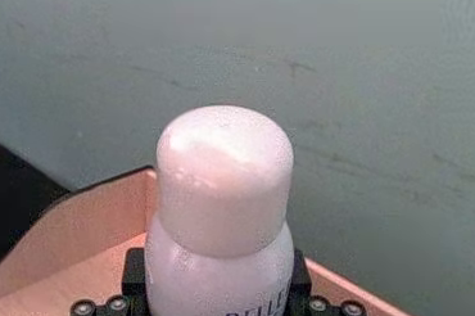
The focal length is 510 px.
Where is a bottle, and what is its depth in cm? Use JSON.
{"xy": [217, 244], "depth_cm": 11.8}
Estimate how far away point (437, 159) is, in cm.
30.7
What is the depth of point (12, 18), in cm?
63.5
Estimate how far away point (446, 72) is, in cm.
29.1
